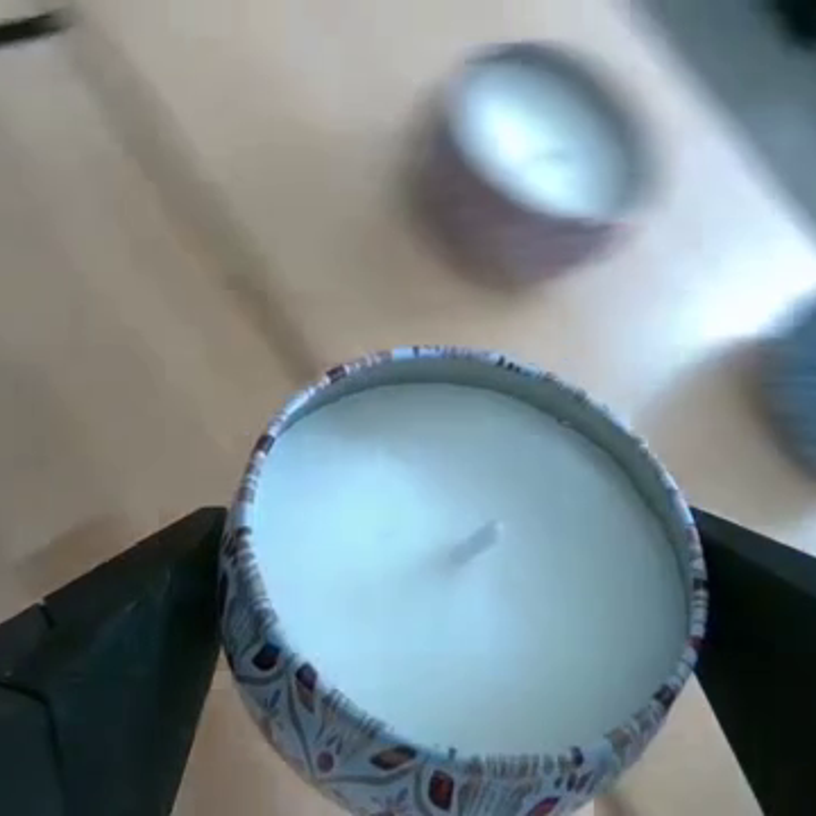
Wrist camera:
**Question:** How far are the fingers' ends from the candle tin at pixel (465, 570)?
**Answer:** 1.7 centimeters

